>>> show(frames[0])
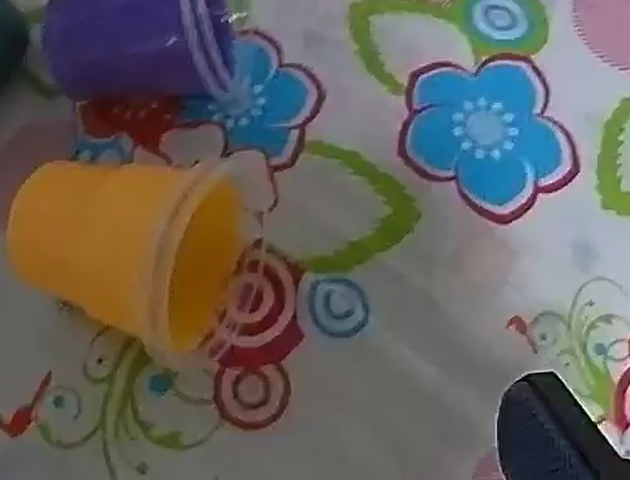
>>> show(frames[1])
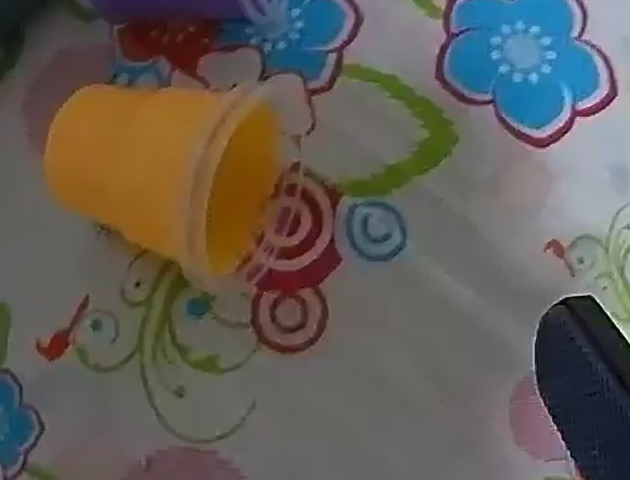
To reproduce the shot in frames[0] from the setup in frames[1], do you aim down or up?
up
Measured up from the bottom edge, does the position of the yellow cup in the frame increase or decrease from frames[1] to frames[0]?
decrease
